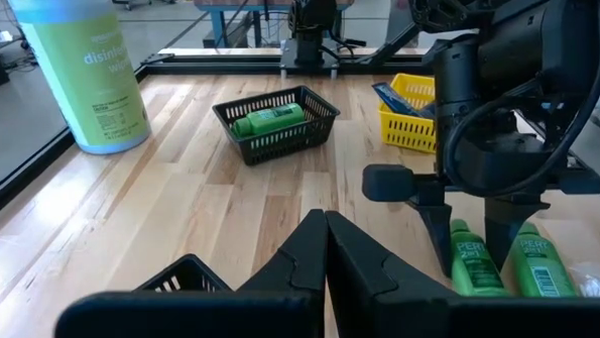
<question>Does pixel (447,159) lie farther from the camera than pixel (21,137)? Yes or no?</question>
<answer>no</answer>
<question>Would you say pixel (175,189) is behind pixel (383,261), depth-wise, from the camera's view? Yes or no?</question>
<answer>yes</answer>
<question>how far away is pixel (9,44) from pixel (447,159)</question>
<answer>approximately 490.3 centimeters</answer>
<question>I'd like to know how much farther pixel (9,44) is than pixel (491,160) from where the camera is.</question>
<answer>approximately 334.5 centimeters</answer>
